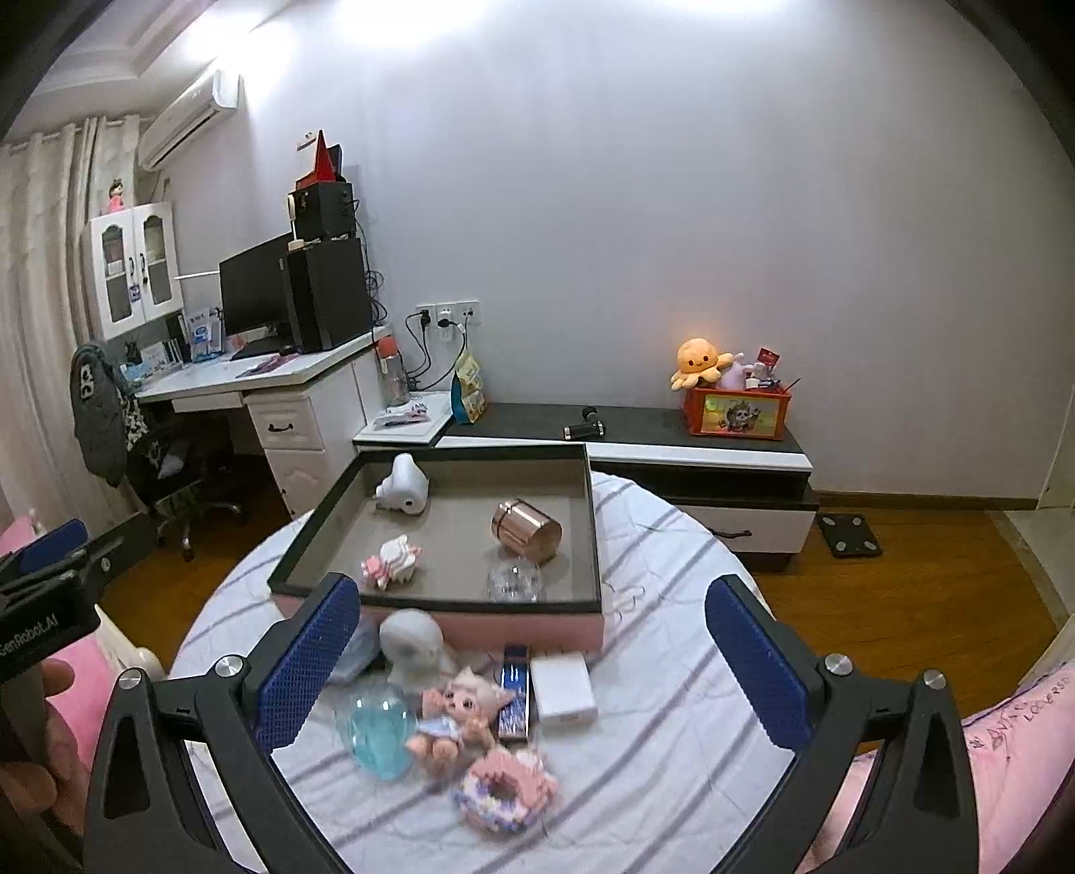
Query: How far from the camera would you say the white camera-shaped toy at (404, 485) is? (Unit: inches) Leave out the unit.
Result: 17.2
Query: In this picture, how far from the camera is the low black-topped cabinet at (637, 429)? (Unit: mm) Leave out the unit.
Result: 1284
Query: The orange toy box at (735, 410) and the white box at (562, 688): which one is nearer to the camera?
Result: white box
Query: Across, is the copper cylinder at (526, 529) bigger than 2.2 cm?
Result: Yes
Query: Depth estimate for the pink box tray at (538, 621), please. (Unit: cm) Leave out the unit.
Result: 27.7
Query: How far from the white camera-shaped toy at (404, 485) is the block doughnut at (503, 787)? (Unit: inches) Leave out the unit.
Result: 12.7
